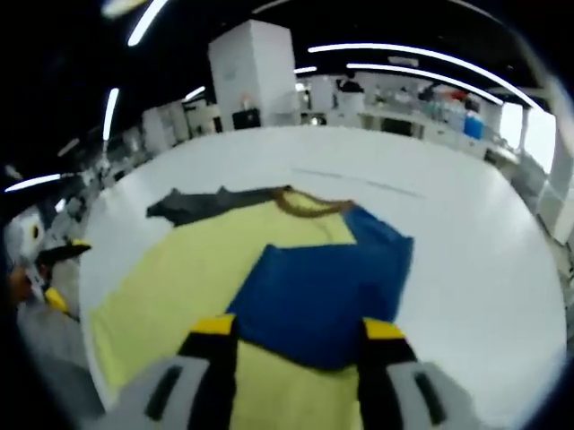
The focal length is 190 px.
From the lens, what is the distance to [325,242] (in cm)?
22.6

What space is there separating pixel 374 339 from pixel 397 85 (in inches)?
255.19

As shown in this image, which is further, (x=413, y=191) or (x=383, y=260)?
(x=413, y=191)

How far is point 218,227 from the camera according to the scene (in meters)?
0.277

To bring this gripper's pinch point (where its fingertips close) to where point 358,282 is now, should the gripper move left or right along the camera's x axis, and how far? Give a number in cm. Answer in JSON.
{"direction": "right", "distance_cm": 5.1}

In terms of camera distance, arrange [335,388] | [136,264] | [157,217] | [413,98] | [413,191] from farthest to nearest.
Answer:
1. [413,98]
2. [157,217]
3. [413,191]
4. [136,264]
5. [335,388]

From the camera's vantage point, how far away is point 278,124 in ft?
8.401

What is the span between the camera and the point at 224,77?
6.874 ft

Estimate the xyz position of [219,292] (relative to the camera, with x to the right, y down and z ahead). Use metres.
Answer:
(-0.081, 0.066, 0.186)

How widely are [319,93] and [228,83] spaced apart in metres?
1.523

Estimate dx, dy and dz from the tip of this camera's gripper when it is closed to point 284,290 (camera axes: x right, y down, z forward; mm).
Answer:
(-20, 2, 51)

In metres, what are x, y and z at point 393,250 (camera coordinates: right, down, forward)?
(0.117, 0.022, 0.200)

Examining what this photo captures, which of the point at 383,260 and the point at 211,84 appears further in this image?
the point at 211,84

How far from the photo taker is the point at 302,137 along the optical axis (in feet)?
2.336

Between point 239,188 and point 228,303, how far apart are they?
27.2 centimetres

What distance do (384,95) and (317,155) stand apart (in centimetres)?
585.3

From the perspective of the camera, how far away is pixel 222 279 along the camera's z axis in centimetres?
19.9

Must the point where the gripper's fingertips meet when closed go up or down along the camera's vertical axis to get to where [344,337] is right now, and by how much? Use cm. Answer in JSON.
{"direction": "down", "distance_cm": 3.0}

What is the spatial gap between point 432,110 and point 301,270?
6.003m

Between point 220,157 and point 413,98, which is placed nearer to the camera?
point 220,157

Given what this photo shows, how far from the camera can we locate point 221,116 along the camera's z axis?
2.606 meters

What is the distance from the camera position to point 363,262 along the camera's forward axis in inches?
7.52

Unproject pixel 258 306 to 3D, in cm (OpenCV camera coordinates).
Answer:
(-3.3, 7.0, 16.4)

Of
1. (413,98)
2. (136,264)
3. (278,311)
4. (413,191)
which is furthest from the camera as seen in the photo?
(413,98)

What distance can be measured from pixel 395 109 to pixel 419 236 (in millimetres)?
3523

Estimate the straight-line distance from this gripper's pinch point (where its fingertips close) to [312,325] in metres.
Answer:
0.032

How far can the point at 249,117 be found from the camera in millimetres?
2228
